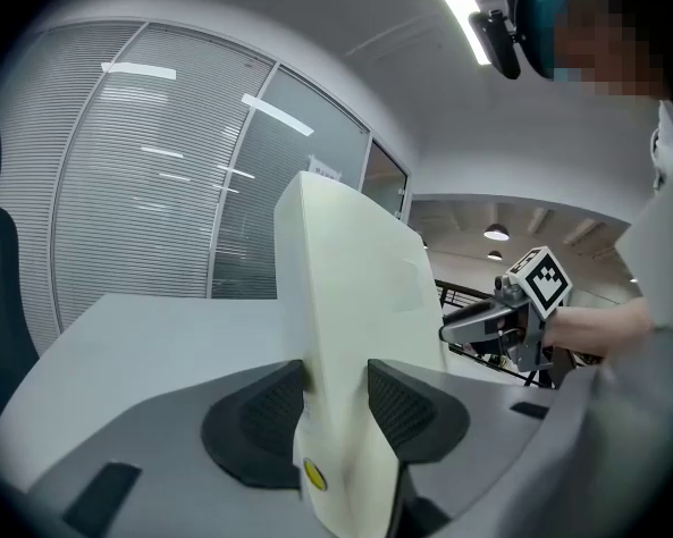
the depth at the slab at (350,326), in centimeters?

About 11.1 cm

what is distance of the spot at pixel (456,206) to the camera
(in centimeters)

About 298.2 cm

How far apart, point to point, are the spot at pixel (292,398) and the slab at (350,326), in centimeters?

About 5.8 cm

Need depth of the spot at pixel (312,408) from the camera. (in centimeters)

About 9.2 cm

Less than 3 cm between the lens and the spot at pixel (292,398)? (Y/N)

N

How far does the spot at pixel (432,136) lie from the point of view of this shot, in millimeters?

About 2057 mm

